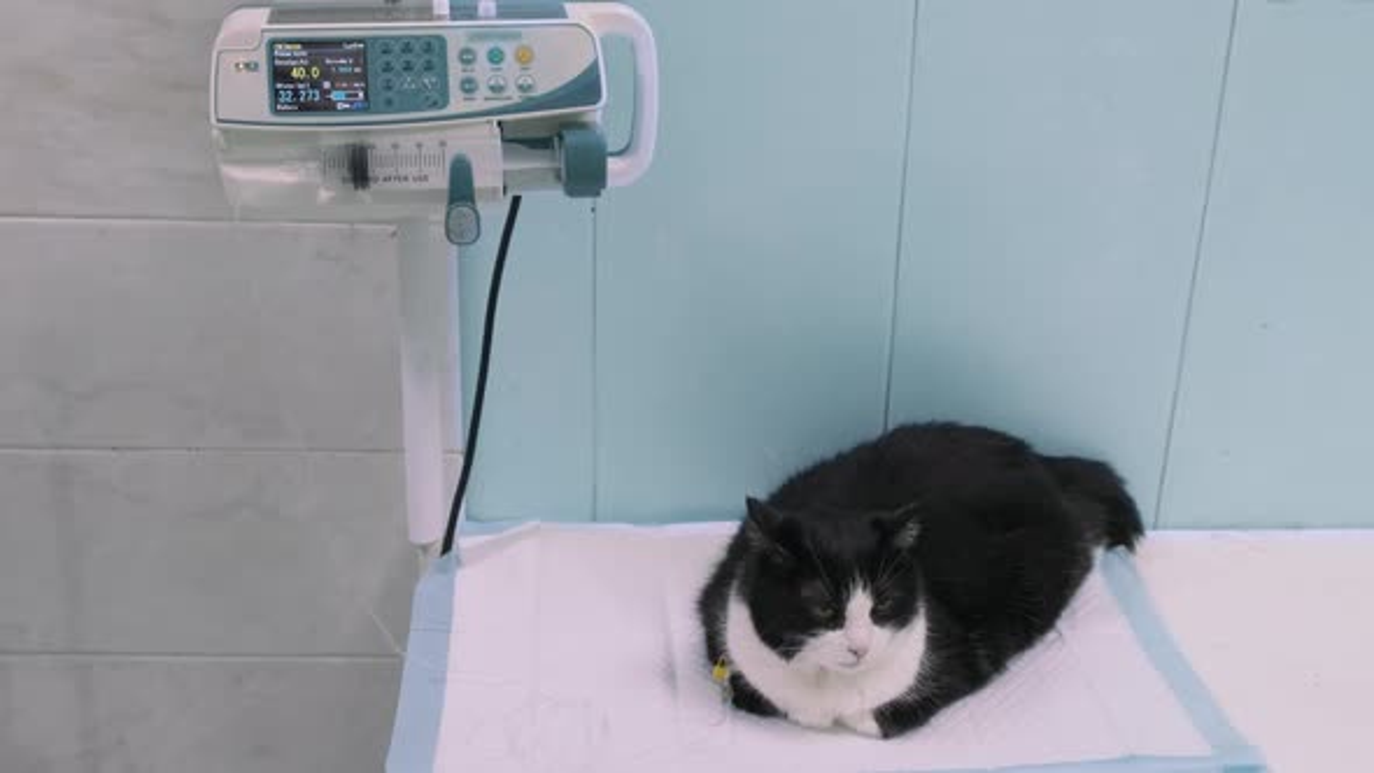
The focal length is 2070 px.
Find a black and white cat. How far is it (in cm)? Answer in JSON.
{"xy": [907, 573], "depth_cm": 159.2}
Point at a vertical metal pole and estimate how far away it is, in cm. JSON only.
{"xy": [425, 373], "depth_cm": 158.7}
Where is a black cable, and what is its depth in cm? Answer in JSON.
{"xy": [483, 378], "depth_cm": 176.2}
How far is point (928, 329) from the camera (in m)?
1.823
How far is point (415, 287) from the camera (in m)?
1.557
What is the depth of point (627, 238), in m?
1.770
